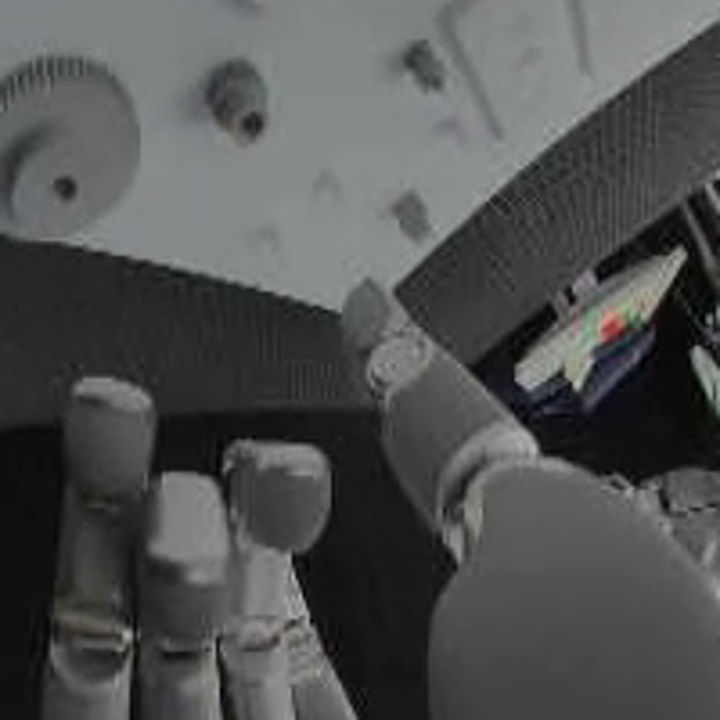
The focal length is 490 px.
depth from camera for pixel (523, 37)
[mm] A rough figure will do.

Looks like 226 mm.

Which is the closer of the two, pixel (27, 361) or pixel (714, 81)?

It looks like pixel (27, 361) is nearer.

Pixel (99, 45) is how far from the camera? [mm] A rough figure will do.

137 mm, roughly.

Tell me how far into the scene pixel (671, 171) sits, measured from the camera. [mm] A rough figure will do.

495 mm, roughly.

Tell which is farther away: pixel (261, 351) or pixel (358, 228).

Pixel (261, 351) sits farther back.

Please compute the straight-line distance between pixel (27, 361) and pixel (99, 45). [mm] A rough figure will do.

I get 145 mm.

